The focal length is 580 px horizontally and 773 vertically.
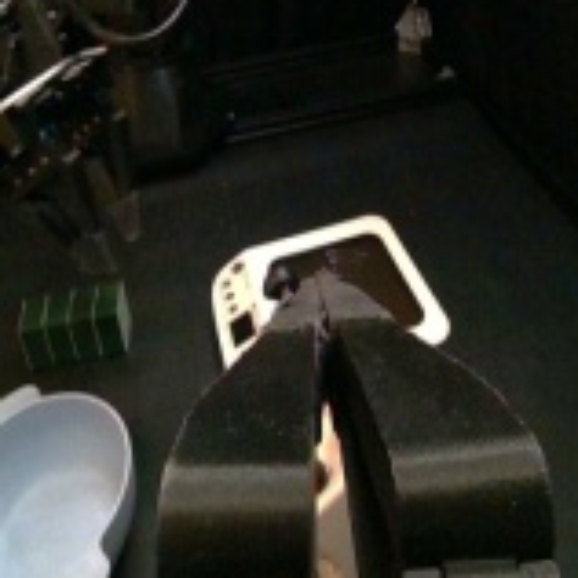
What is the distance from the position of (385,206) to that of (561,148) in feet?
0.702

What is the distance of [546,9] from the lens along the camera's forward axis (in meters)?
0.646

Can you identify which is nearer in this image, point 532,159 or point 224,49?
point 532,159

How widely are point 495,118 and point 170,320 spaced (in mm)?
480

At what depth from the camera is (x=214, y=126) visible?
0.752 m

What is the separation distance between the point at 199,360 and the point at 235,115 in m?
0.371

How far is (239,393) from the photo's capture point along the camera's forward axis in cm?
9.2

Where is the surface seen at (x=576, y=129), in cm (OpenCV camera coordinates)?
(32.5, -13.5, 63.5)

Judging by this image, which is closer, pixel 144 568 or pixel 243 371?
pixel 243 371

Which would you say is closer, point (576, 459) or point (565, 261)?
point (576, 459)

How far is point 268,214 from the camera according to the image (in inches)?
26.59

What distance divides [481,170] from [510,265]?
16.0 centimetres

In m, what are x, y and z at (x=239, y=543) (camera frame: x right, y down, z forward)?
(-0.006, 0.023, 0.072)

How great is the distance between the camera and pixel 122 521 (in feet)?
1.199

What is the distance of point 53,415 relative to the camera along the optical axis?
0.425 metres

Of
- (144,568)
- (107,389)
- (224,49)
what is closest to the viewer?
(144,568)

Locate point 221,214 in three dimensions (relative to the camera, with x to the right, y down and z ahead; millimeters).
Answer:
(-80, -67, 682)

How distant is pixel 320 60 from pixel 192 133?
26.8 centimetres

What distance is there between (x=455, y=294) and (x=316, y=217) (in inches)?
7.07

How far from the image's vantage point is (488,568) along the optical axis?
7.3 cm

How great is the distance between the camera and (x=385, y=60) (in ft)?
2.995

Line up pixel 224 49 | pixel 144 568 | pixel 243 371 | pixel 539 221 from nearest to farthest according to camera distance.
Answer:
pixel 243 371 → pixel 144 568 → pixel 539 221 → pixel 224 49

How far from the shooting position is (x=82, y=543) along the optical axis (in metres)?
0.403
